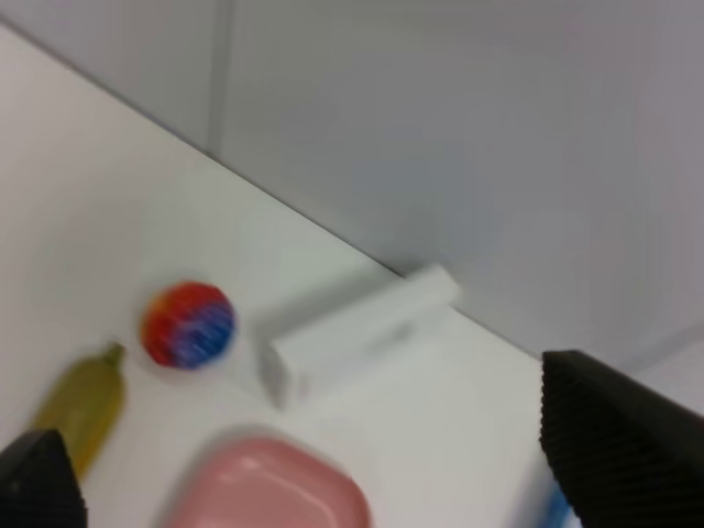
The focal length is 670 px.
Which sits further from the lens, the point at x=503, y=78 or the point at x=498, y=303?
The point at x=498, y=303.
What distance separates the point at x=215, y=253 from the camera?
53.1 centimetres.
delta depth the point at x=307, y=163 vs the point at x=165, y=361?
7.8 centimetres.
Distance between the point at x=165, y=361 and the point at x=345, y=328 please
12.5 centimetres.
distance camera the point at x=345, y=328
47.4 centimetres.
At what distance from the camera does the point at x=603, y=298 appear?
47.0 centimetres.
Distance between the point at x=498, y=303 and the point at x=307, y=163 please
18.9 centimetres.
